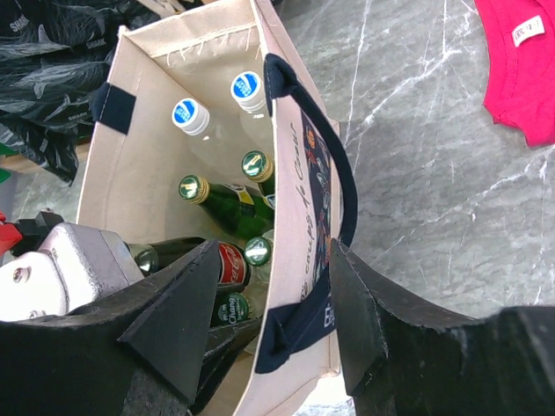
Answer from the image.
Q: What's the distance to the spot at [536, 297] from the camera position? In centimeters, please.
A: about 36.6 cm
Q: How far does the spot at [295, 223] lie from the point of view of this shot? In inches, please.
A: about 9.4 in
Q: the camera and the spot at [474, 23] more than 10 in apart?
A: yes
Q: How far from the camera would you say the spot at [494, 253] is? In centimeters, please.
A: about 39.0 cm
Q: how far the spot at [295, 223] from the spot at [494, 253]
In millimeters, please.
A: about 286 mm
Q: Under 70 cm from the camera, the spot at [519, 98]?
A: yes
